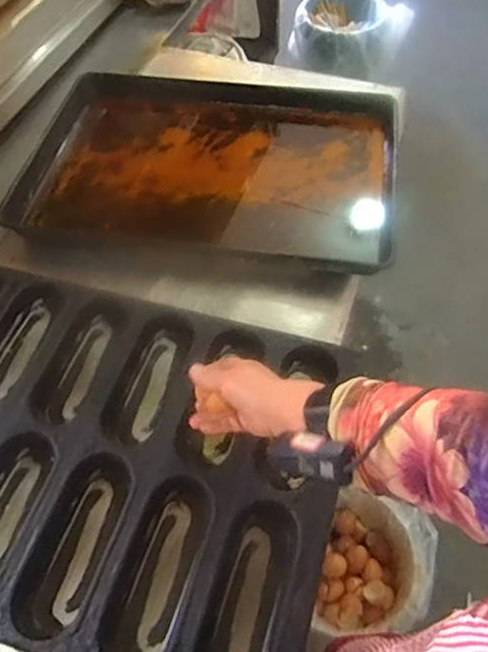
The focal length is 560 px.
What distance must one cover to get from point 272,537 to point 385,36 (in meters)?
1.856

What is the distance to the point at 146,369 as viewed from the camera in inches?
29.84

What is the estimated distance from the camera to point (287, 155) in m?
0.976

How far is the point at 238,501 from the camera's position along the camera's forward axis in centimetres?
64.2

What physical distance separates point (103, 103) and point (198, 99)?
179 mm

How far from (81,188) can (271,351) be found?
46.8cm

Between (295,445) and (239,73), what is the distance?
2.982 feet

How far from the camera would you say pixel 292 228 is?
34.46 inches

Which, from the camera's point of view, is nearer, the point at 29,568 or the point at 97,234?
the point at 29,568

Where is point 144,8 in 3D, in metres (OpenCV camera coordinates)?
(-0.243, -0.773, 1.324)

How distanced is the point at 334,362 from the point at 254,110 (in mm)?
581

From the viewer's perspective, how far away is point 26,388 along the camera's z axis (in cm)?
71.3

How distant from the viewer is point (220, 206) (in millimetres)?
911

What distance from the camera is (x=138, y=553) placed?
61.7 cm

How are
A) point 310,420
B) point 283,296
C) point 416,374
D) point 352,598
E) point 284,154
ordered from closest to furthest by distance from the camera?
point 310,420 → point 283,296 → point 284,154 → point 352,598 → point 416,374

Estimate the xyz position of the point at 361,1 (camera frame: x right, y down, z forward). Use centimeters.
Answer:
(42.4, -117.4, 193.9)

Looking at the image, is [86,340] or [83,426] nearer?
[83,426]

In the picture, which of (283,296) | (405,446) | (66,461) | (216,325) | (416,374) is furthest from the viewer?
(416,374)

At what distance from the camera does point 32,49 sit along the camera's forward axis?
3.660ft

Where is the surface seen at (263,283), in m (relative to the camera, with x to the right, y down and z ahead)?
(0.030, -0.065, 0.840)

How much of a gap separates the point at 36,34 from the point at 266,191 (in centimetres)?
61.9

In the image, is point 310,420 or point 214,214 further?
point 214,214

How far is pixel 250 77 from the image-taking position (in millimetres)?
1107
